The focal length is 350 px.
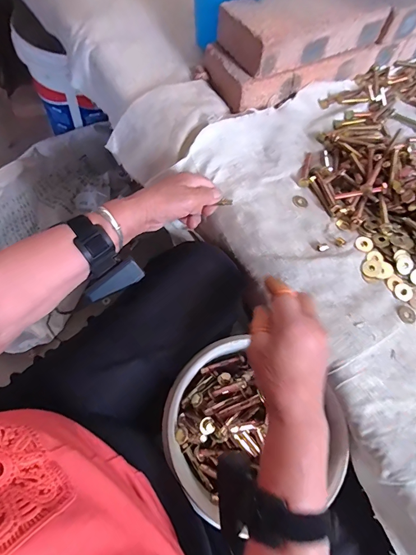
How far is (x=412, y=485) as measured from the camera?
35.4 centimetres

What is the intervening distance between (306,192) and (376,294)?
16.4cm

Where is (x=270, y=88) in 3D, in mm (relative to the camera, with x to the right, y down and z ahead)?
(91, -276, 511)

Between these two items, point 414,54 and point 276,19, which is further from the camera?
point 414,54

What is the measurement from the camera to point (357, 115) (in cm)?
55.2

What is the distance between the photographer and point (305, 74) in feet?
1.73

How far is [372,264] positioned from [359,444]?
0.21 meters

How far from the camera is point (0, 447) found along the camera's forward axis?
23.2 centimetres

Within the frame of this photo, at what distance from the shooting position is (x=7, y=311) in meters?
0.33

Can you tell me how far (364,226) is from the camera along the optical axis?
17.98 inches

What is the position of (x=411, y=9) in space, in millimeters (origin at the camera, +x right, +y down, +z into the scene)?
(303, -399, 525)

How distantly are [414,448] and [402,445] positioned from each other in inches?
0.42

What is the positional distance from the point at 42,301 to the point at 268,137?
381mm

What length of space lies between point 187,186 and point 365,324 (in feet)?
0.87

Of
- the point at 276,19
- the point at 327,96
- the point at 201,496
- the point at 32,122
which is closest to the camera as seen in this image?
the point at 201,496

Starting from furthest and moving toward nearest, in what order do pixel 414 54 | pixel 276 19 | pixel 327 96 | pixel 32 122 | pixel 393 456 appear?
1. pixel 32 122
2. pixel 414 54
3. pixel 327 96
4. pixel 276 19
5. pixel 393 456

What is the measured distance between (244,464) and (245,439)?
10.5 cm

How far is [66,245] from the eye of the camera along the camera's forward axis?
365mm

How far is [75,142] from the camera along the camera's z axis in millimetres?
1005

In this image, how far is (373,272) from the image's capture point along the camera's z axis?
17.12 inches

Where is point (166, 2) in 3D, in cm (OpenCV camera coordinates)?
(-7.2, -47.9, 60.8)

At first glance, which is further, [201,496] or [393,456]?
[201,496]

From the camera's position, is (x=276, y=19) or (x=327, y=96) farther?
(x=327, y=96)
